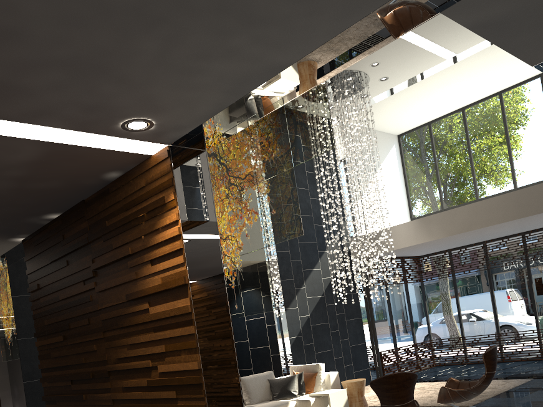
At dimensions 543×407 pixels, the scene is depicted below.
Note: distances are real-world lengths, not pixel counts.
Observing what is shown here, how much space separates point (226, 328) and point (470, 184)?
10563mm

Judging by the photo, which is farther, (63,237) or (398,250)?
(398,250)

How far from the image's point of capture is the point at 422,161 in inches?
544

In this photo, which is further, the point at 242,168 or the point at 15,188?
the point at 242,168

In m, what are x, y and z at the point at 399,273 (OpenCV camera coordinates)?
(3.11, 1.68, 12.97)

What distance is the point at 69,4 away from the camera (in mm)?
2191

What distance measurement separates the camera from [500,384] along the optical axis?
879 centimetres

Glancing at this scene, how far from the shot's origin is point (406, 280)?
12884 millimetres

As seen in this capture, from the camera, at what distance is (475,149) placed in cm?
1286

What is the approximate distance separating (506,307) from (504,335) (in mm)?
628

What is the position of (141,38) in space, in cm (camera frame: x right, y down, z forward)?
(-56, -68, 248)

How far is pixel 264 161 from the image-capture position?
483 cm

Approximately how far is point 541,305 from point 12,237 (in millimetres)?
10474

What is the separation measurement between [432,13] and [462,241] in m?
9.93

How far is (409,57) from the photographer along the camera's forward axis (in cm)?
1033

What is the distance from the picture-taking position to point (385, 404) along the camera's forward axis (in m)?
4.87

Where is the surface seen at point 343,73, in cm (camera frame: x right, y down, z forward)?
(130, -229, 1053)

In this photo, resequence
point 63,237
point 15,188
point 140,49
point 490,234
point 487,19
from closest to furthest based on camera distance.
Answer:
point 140,49
point 487,19
point 15,188
point 63,237
point 490,234

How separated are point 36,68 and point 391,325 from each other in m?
10.9

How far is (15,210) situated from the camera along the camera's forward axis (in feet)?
15.0

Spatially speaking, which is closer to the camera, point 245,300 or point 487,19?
point 487,19

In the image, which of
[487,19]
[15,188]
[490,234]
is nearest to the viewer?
[487,19]

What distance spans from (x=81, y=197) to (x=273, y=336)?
6041 mm
